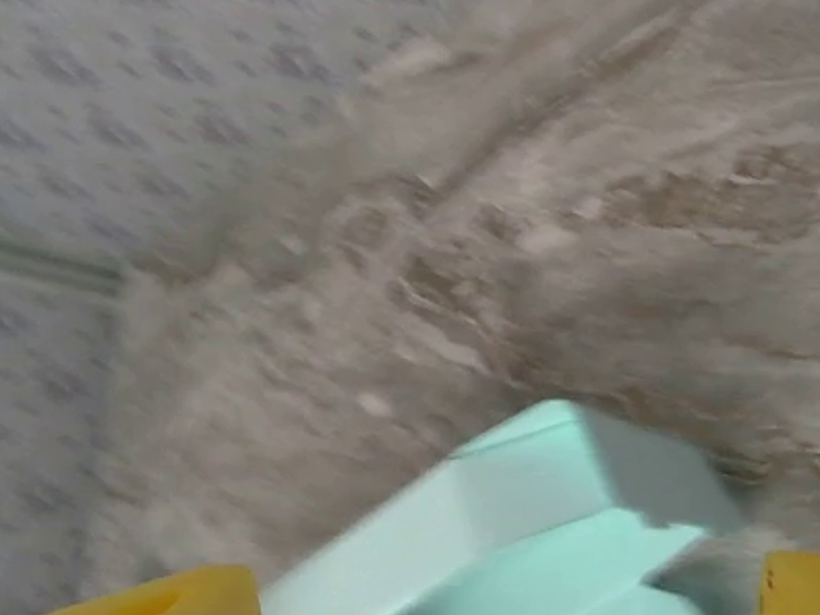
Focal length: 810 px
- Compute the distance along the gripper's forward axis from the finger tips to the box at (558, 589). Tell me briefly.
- Approximately 0.190 m.
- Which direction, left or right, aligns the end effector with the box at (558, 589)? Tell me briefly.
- Looks like right.
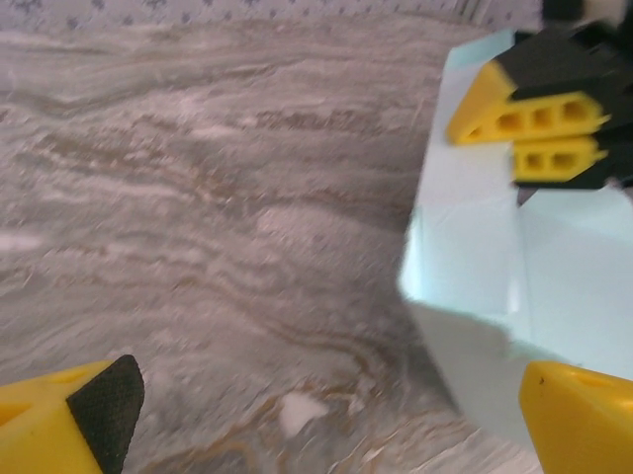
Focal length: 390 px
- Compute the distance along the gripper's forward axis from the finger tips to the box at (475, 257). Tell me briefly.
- Approximately 0.059 m.
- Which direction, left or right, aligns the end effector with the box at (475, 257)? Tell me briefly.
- Looks like right.
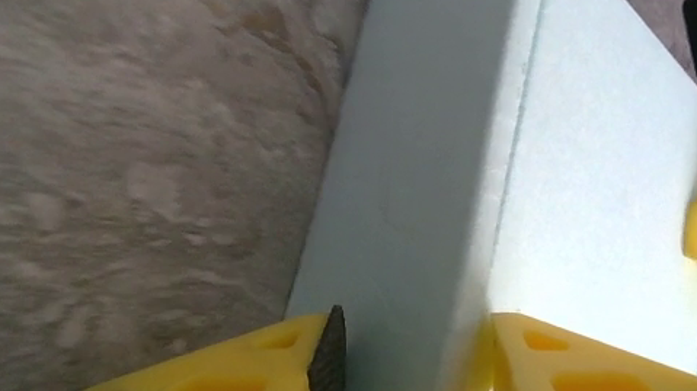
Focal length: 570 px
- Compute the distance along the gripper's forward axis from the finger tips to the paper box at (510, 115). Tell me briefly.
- Approximately 0.017 m.
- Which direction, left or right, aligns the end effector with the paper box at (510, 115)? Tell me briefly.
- Looks like right.
